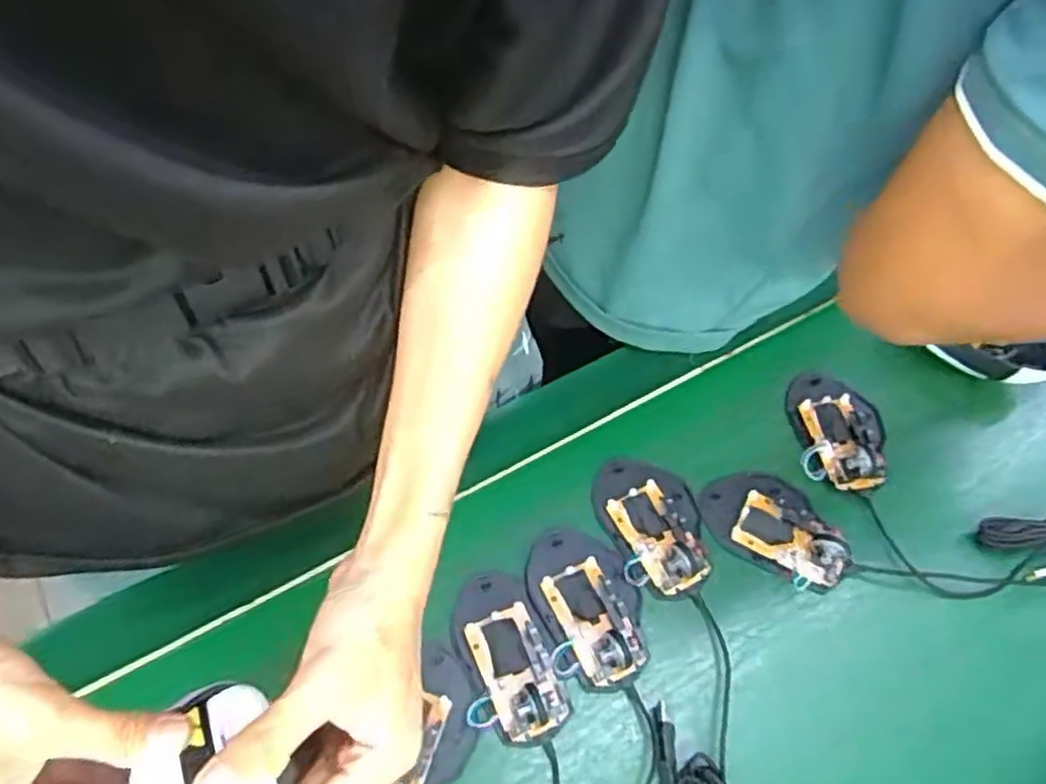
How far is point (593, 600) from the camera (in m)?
0.50
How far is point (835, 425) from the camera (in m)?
0.59
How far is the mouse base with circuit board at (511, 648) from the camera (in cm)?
49.0
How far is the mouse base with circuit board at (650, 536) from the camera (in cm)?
54.9
